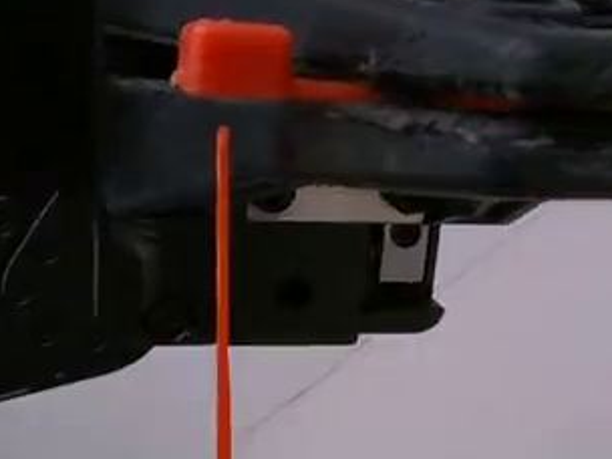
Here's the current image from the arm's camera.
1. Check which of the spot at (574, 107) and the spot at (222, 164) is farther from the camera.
The spot at (222, 164) is farther.
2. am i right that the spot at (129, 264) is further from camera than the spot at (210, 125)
Yes.
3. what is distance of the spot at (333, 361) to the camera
It's about 83.2 centimetres away.
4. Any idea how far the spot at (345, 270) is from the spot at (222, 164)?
6.5 centimetres
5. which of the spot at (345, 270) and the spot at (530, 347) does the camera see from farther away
I think the spot at (530, 347).
